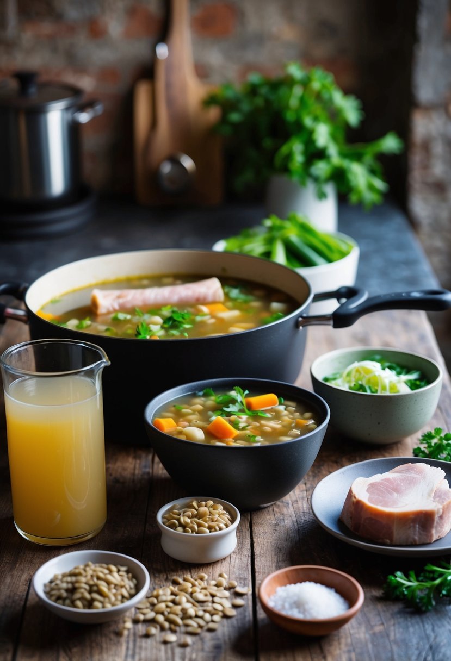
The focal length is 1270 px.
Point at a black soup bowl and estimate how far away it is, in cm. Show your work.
Pixel: (241, 462)
Opposite edges: (153, 448), (319, 450)
Size in pixels = sqrt((319 - 153)^2 + (450 - 448)^2) = 166 px
True size ≈ 13.5 cm
Depth = focal length * true size / size in pixels = 1270 * 13.5 / 166 = 103.3 cm
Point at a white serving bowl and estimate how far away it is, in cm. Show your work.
Pixel: (325, 274)
Opposite edges: (213, 249), (354, 278)
Size in pixels = sqrt((354 - 213)^2 + (278 - 249)^2) = 144 px
True size ≈ 16.9 cm
Depth = focal length * true size / size in pixels = 1270 * 16.9 / 144 = 149.0 cm
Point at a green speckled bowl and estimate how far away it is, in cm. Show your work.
Pixel: (377, 407)
Opposite edges: (313, 385), (436, 406)
Size in pixels = sqrt((436 - 313)^2 + (406 - 385)^2) = 125 px
True size ≈ 11.4 cm
Depth = focal length * true size / size in pixels = 1270 * 11.4 / 125 = 115.8 cm
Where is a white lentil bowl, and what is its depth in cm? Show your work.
Pixel: (80, 560)
Opposite edges: (34, 585), (149, 583)
Size in pixels = sqrt((149 - 34)^2 + (585 - 583)^2) = 115 px
True size ≈ 8.8 cm
Depth = focal length * true size / size in pixels = 1270 * 8.8 / 115 = 97.2 cm
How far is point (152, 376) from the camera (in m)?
1.117
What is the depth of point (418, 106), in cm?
194.7
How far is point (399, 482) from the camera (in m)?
1.028
